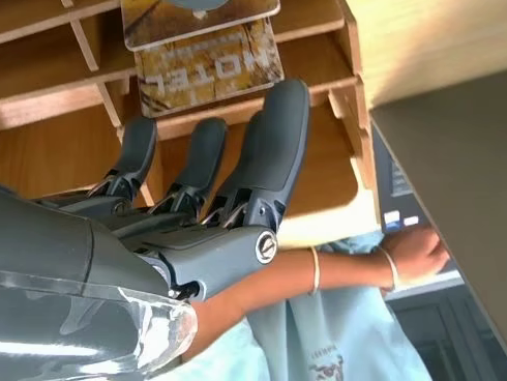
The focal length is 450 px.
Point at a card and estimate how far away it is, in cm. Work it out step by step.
Position in the image: (209, 67)
Opposite edges: (139, 86), (277, 50)
Apparent span = √((277 - 139)² + (86 - 50)²) = 143 px
Physical span ≈ 5.4 cm
Depth = focal length · physical span / apparent span = 450 · 5.4 / 143 = 17.0 cm
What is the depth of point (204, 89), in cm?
16.6
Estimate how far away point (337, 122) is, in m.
0.230
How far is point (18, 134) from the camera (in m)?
0.252
